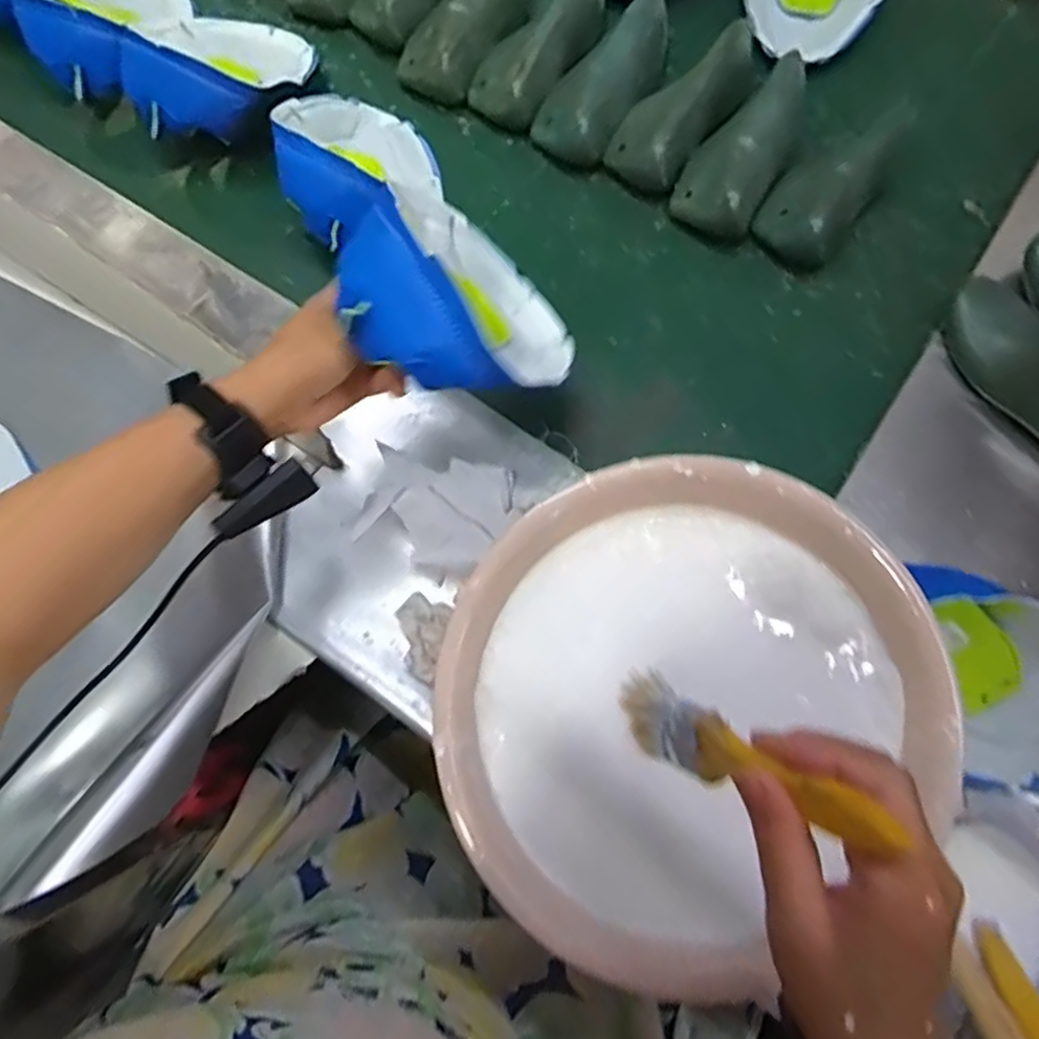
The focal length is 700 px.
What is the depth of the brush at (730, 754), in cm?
30.7
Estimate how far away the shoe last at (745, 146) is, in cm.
70.5
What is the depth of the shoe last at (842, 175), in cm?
68.8
